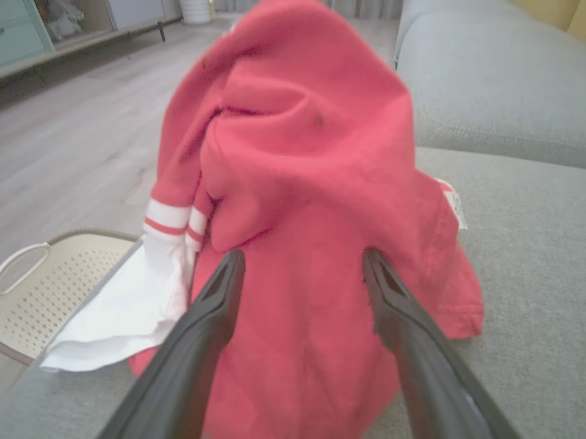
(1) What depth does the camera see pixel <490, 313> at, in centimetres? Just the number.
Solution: 17.0
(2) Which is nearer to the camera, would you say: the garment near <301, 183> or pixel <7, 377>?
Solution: garment near <301, 183>
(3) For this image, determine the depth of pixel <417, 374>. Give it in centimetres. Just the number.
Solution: 6.3
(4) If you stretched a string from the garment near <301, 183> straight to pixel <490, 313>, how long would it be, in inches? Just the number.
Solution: 6.0
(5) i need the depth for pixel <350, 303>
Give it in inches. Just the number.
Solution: 4.2
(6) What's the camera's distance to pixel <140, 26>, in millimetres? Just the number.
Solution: 2087
